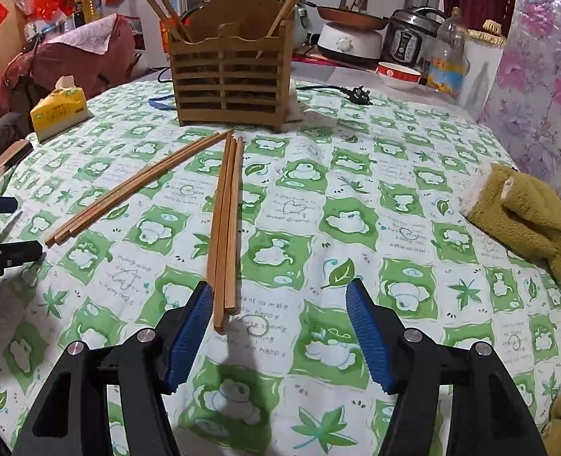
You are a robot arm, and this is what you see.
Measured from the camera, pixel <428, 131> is 0.338 meters away.
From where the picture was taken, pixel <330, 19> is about 0.607 meters away.
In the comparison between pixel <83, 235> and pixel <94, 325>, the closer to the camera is pixel <94, 325>.
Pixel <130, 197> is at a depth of 0.203 meters.
